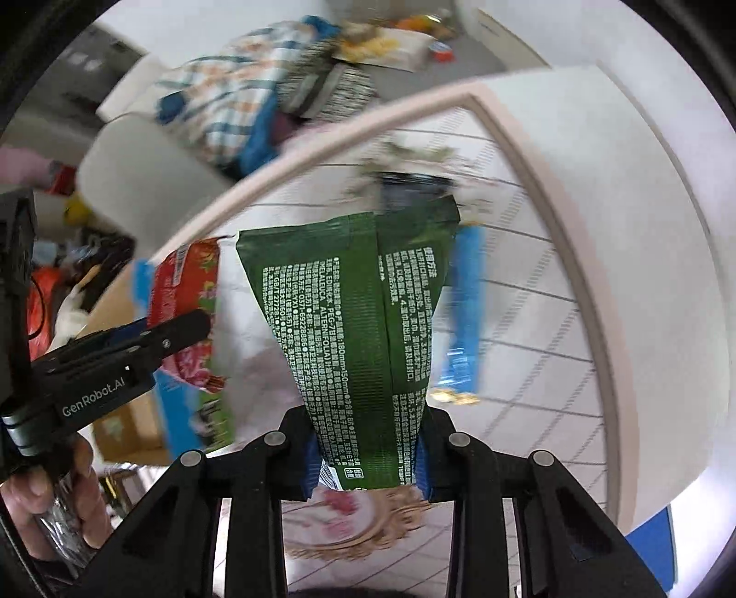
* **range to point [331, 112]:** 668 mm.
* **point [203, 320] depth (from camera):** 169 mm.
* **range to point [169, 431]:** 221 mm.
